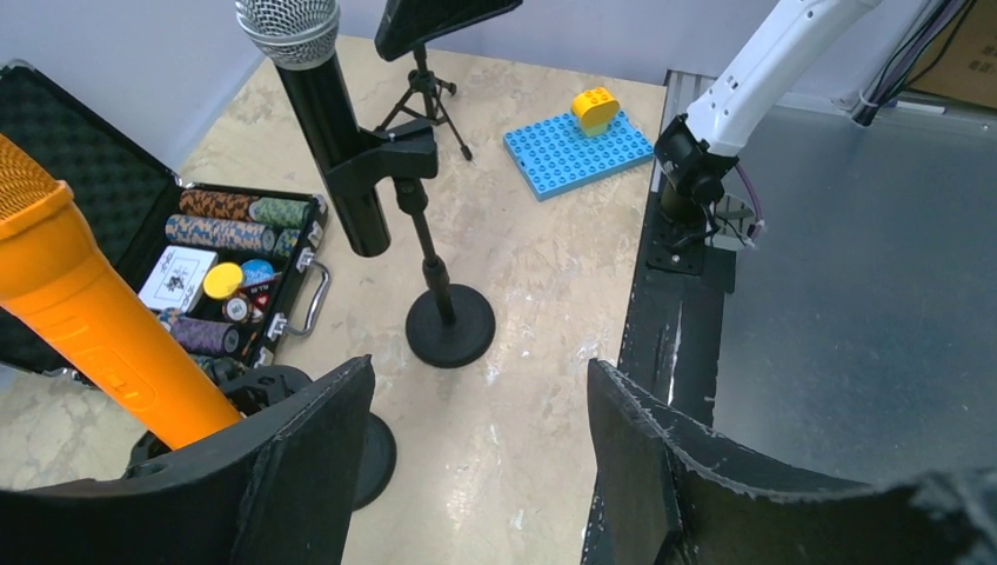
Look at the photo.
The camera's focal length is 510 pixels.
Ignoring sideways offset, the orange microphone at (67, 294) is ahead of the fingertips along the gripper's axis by 4.5 centimetres.
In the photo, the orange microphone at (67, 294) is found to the left of the gripper.
